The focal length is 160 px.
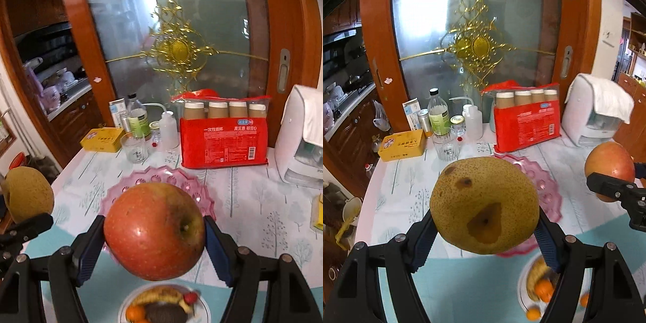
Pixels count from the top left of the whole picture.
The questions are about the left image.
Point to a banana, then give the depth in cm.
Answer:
(155, 294), 24.3 cm

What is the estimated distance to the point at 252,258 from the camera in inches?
2.38

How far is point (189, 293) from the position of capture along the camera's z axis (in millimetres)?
243

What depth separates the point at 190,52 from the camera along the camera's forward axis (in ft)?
1.460

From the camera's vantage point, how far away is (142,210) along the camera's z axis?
0.085 meters

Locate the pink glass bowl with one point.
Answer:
[169,177]

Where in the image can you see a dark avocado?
(167, 315)

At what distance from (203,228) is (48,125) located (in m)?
1.379

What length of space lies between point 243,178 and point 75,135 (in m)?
1.508

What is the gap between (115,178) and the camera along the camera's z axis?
52.9cm

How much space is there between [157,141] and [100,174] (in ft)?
0.822

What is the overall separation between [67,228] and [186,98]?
522 millimetres

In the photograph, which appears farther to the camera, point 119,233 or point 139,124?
point 139,124

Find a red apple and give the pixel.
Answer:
[154,230]

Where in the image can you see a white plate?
(203, 311)

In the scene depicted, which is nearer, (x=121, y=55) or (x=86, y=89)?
(x=121, y=55)

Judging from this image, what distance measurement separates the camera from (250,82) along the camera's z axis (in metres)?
0.460

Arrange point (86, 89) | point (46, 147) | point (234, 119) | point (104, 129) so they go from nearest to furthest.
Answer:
1. point (234, 119)
2. point (104, 129)
3. point (46, 147)
4. point (86, 89)

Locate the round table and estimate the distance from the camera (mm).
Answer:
[272, 193], 400 mm

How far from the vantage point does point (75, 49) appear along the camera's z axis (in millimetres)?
1630

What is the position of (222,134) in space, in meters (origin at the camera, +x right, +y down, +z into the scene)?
(0.171, -0.078, 0.429)

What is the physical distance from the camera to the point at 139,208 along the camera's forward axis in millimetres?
86

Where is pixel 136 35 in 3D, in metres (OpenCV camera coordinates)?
(-0.084, -0.462, 0.458)
